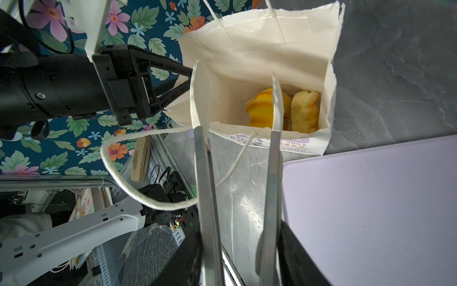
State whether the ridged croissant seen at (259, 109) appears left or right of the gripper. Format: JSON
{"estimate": "right"}
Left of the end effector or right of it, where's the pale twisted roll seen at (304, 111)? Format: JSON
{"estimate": "right"}
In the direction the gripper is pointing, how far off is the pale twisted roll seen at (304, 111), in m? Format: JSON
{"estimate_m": 0.232}
